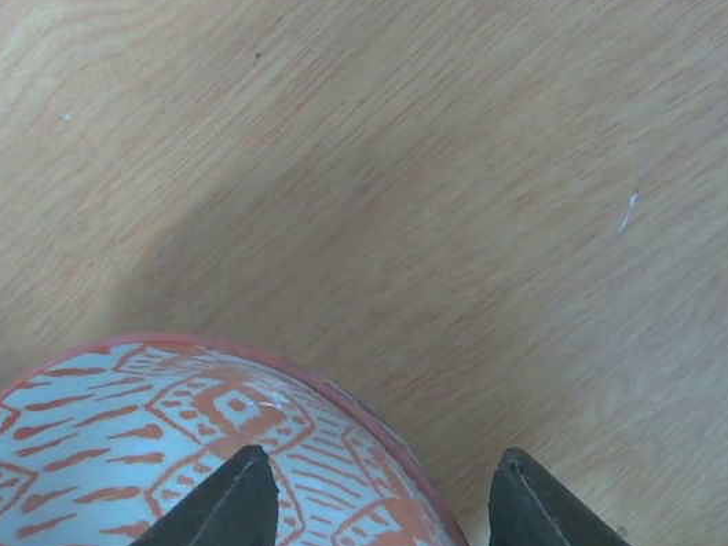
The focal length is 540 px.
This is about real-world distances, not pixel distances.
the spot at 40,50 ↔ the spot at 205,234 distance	80 mm
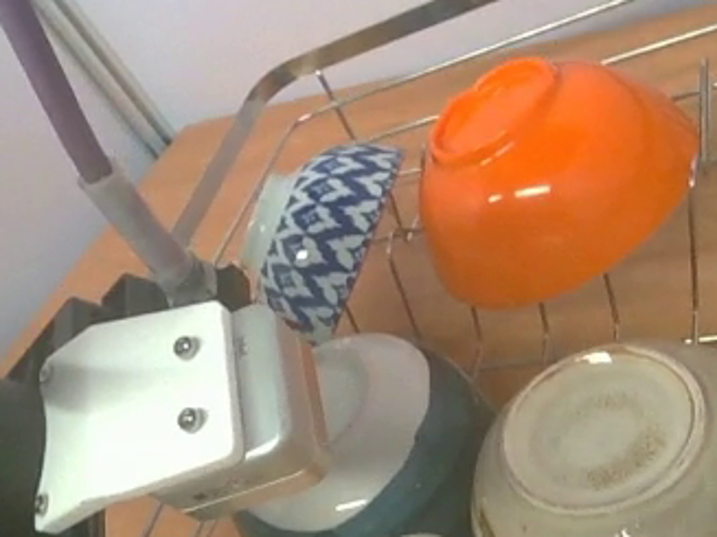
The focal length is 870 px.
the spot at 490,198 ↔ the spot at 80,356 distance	172 mm
